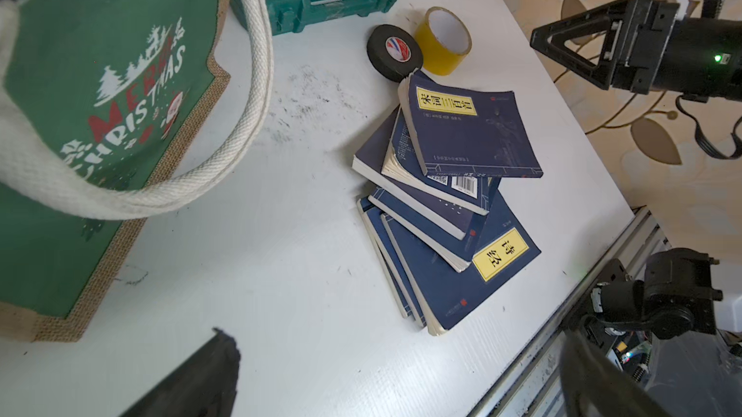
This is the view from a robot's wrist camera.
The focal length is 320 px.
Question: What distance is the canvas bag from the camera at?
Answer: 13.5 cm

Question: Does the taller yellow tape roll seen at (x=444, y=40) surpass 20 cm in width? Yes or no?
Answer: no

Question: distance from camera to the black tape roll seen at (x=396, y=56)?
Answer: 47.5 cm

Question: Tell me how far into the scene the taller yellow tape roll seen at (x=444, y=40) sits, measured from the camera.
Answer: 49.7 cm

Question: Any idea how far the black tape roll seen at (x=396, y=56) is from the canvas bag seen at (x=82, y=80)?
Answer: 38.2 cm

